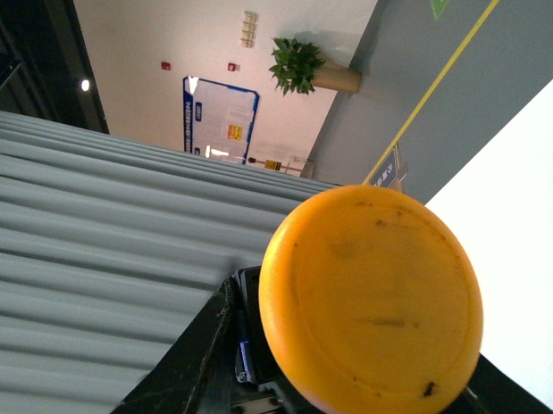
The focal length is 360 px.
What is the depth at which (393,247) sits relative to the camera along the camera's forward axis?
62mm

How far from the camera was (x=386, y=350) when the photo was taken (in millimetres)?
59

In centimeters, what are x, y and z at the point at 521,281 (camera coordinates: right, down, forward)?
(28.6, 8.7, 41.3)

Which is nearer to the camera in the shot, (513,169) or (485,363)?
(485,363)

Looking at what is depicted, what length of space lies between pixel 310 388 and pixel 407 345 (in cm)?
1.8

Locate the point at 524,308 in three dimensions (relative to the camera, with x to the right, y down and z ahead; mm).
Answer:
(282, 115, 399)

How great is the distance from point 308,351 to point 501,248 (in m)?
0.488

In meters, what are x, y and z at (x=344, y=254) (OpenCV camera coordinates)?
(0.011, 0.008, 0.060)

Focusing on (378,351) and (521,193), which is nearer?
(378,351)

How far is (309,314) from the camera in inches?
2.26

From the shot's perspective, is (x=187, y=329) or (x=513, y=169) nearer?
(x=187, y=329)

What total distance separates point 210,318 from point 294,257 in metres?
0.032

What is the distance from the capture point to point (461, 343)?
0.202 ft

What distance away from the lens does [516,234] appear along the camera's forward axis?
1.422 feet

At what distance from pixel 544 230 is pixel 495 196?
0.324 ft

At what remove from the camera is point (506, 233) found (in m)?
0.450

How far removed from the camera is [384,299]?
0.198ft

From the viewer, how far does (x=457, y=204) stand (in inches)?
22.36

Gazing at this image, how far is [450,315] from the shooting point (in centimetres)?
6.2

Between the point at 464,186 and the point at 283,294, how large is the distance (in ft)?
1.931
